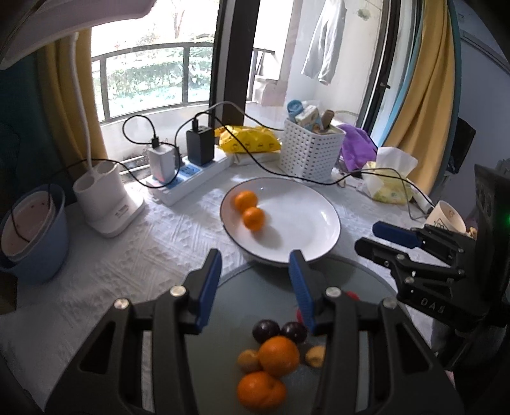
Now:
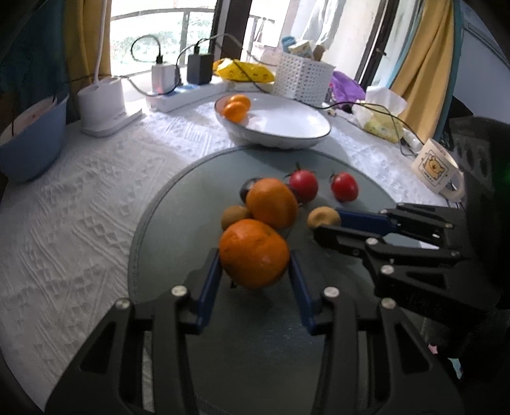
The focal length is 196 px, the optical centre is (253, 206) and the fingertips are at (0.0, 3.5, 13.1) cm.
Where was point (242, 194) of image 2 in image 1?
[255, 334]
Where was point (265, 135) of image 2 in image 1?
[276, 262]
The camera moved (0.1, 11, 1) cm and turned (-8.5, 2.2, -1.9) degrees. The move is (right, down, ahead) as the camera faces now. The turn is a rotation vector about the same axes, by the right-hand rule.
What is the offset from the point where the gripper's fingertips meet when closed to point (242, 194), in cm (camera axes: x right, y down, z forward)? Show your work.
Match in image 1: (255, 334)
Lens distortion: too large to triangulate
Depth by eye ~ 16.4 cm
Right of the camera = (x - centre x) * depth / focal length = (242 - 253) * 16.4 / 196 = -0.9 cm
Down from the camera = (y - centre y) * depth / focal length = (194 - 206) * 16.4 / 196 = -1.0 cm
From the fingertips = (right, down, depth) - fingertips = (-0.9, -1.0, 16.4) - (0.0, 3.5, 13.1) = (-0.9, -4.5, 3.3) cm
Between the fingers? no
